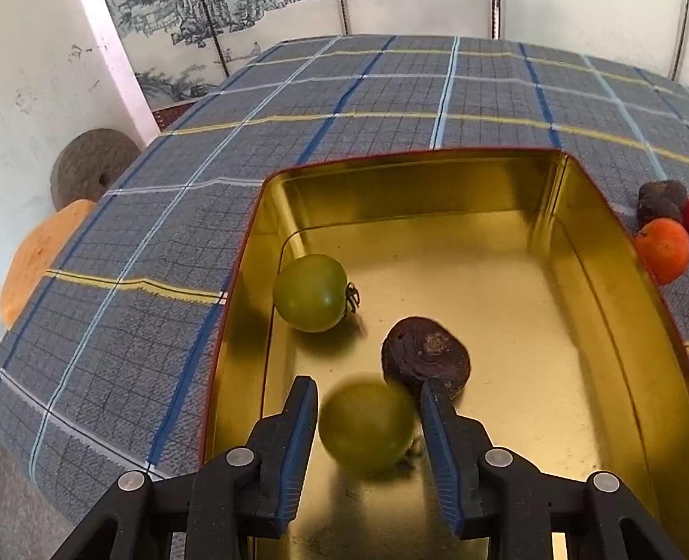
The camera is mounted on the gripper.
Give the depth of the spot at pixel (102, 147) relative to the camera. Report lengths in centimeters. 121 cm
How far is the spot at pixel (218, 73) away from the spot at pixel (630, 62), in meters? 1.35 m
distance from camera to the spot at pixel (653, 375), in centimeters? 11 cm
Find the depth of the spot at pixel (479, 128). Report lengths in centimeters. 28 cm
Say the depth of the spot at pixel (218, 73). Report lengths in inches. 47 in
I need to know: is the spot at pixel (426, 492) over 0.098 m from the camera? Yes
